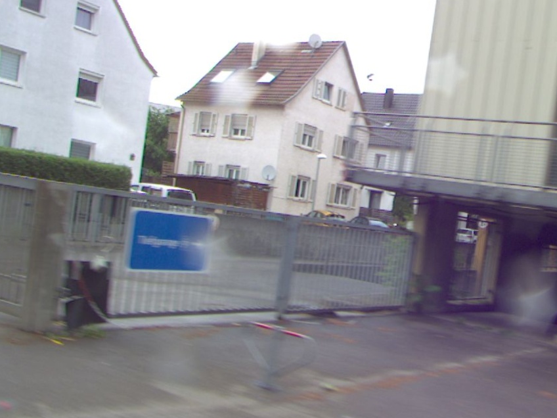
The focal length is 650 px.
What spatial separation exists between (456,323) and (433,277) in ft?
4.43

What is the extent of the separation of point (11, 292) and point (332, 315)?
15.9ft

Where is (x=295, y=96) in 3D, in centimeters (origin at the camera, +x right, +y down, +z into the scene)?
(106, -584, 3606)

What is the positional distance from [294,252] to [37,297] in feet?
12.5

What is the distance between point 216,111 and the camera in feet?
130

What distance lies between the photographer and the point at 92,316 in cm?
756

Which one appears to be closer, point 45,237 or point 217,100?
point 45,237

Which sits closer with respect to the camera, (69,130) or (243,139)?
(69,130)

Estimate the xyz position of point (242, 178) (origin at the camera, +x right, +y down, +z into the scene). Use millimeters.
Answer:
(-1829, -1612, 37593)

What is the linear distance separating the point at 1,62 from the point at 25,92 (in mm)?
1281

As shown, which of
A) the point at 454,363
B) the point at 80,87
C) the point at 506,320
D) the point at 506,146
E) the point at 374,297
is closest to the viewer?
the point at 454,363

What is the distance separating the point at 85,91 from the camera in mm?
33128

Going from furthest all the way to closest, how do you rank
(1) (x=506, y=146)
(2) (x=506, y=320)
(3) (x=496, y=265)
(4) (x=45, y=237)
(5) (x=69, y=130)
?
(5) (x=69, y=130), (3) (x=496, y=265), (2) (x=506, y=320), (1) (x=506, y=146), (4) (x=45, y=237)

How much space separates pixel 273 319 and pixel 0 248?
3827 millimetres

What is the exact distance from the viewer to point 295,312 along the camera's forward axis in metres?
10.0

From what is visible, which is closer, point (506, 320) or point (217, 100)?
point (506, 320)

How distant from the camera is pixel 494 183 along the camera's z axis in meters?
11.2

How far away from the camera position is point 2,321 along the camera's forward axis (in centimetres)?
764

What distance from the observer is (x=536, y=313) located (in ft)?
56.7

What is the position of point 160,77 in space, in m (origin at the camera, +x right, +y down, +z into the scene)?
(-5.24, -5.87, 32.35)

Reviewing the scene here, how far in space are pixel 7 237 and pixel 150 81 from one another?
25.4 m

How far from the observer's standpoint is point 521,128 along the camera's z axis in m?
11.1

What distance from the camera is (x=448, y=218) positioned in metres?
13.0
